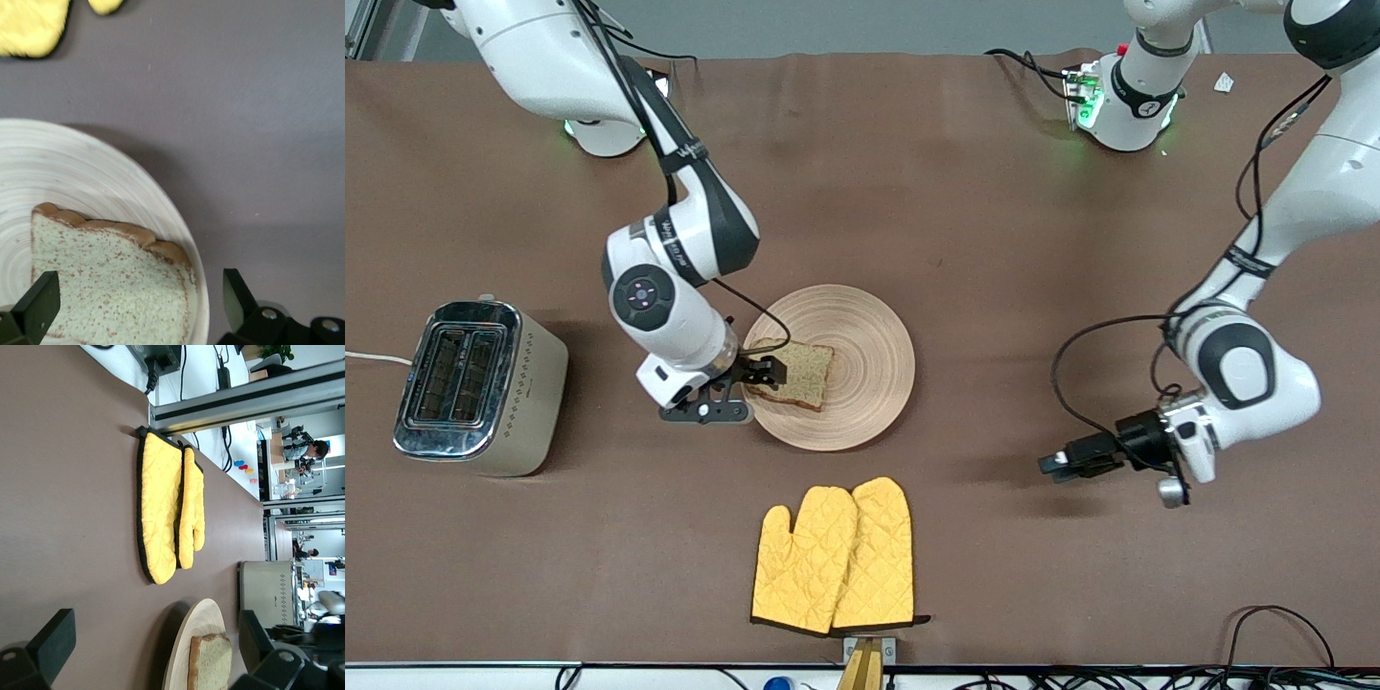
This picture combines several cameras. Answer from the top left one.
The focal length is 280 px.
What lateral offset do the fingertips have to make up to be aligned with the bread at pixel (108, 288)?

It's 0.03 metres left.

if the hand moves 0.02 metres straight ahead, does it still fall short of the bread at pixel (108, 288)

yes

